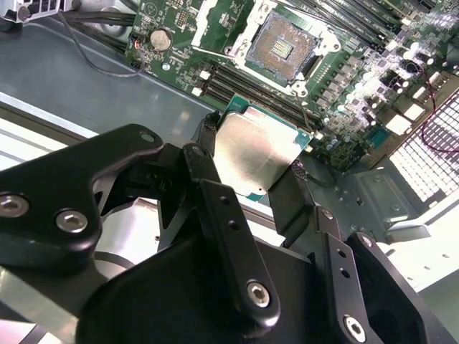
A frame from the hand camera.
Query: Any idea how wide the chip at (282, 46) is, in centimeters?
Result: 5.8
Query: Depth to the chip at (282, 46), please. (in centimeters)
Result: 28.7
